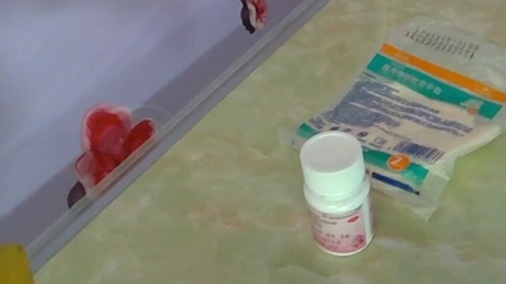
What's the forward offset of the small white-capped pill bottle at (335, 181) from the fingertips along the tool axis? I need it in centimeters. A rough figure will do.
9 centimeters
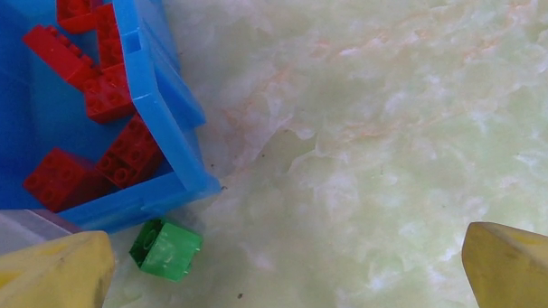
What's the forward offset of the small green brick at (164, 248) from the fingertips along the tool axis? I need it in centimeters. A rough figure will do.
10 centimeters
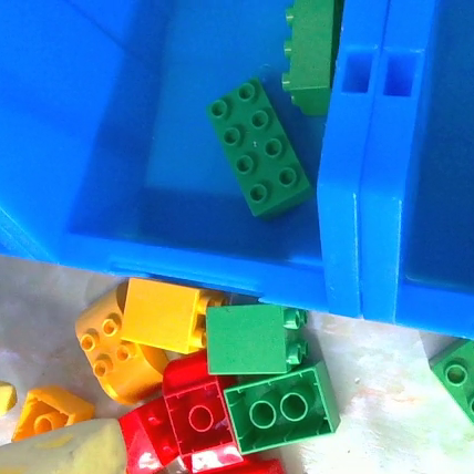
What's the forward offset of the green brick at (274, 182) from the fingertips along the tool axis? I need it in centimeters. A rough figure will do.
14 centimeters
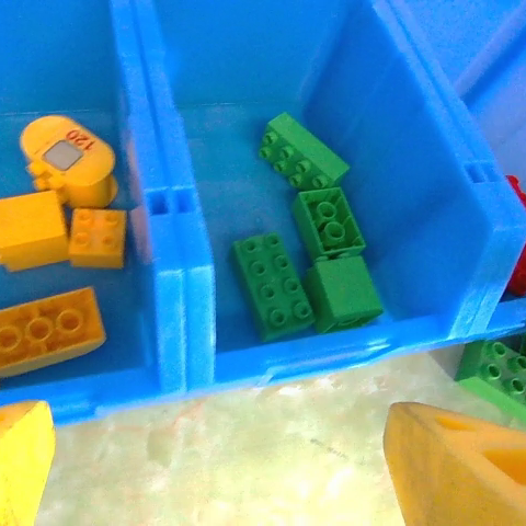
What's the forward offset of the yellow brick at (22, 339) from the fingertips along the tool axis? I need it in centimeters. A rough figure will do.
11 centimeters
